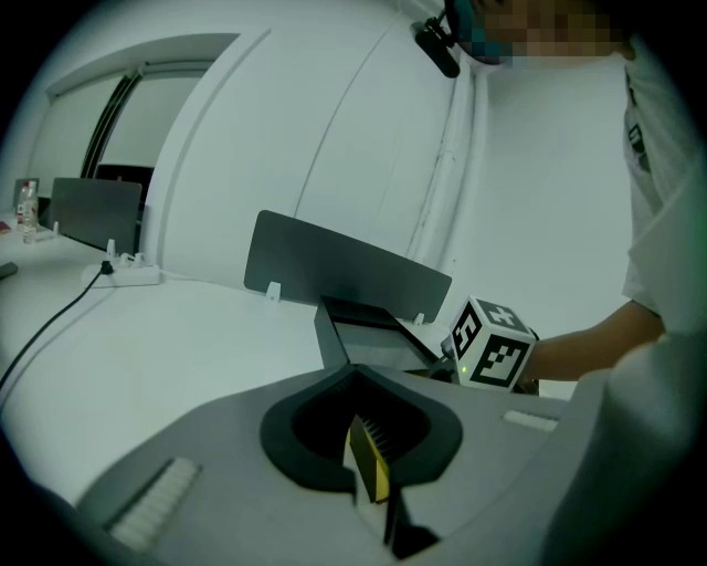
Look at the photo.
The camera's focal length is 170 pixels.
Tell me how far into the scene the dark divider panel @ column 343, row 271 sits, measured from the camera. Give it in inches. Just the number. 21.0
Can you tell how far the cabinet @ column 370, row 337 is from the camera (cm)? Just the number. 33.9
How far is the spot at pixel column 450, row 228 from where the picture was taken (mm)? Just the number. 788
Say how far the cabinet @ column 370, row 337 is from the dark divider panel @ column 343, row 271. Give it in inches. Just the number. 10.1
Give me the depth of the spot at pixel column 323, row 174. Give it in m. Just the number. 0.536
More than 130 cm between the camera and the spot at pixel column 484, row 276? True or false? False.
